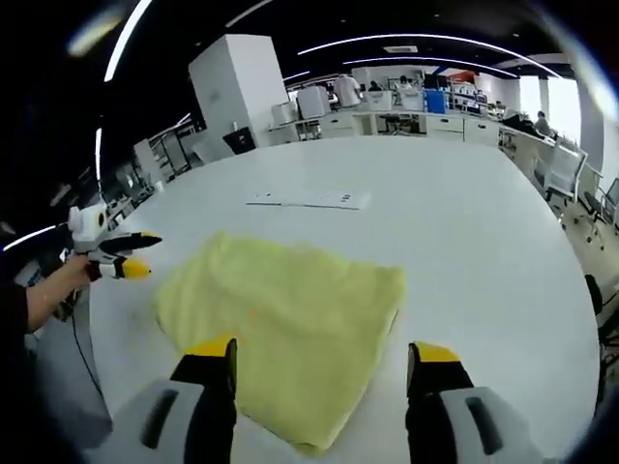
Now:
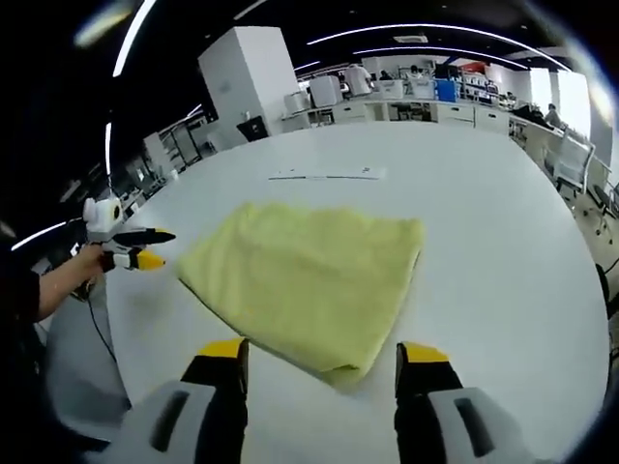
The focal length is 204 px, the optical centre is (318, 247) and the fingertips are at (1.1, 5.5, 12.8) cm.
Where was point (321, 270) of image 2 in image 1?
[290, 325]
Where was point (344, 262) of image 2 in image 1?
[315, 318]
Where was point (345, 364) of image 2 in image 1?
[306, 442]
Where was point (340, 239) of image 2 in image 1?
[312, 288]
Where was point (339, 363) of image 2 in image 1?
[302, 439]
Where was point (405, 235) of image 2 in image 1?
[384, 286]
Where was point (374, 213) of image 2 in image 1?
[352, 253]
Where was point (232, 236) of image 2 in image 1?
[201, 273]
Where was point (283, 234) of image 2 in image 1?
[253, 277]
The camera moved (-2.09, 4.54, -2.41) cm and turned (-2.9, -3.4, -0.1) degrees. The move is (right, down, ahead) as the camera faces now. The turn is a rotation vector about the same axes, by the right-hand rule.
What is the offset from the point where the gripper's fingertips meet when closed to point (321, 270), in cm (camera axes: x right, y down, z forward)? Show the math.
Match in image 1: (290, 325)
Lens distortion: too large to triangulate
Estimated depth ≈ 22.8 cm
Right of the camera = (x - centre x) × depth / focal length = (321 - 318) × 22.8 / 204 = 0.3 cm
Down from the camera = (y - centre y) × depth / focal length = (270 - 247) × 22.8 / 204 = 2.6 cm
Offset = (right, down, depth) - fingertips = (0.3, 2.6, 22.8) - (1.1, 5.5, 12.8) = (-0.8, -2.9, 10.0) cm
Between the fingers? no
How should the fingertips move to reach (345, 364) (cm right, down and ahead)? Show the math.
Match in image 1: (306, 442)
Lens distortion: too large to triangulate
Estimated depth ≈ 14.2 cm
Right of the camera ≈ 2.1 cm
Down from the camera ≈ 9.3 cm
Offset = (right, down, depth) - fingertips = (2.1, 9.3, 14.2) - (1.1, 5.5, 12.8) = (1.0, 3.8, 1.4) cm
Between the fingers? no
